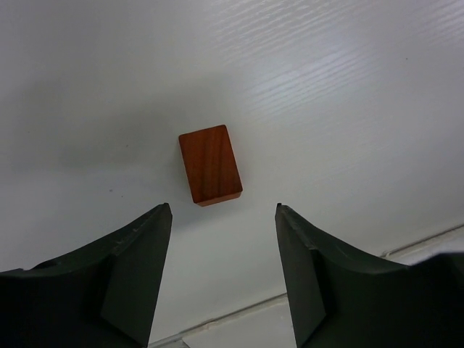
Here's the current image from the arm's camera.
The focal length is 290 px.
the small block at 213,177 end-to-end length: 4cm.
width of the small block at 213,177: 3cm.
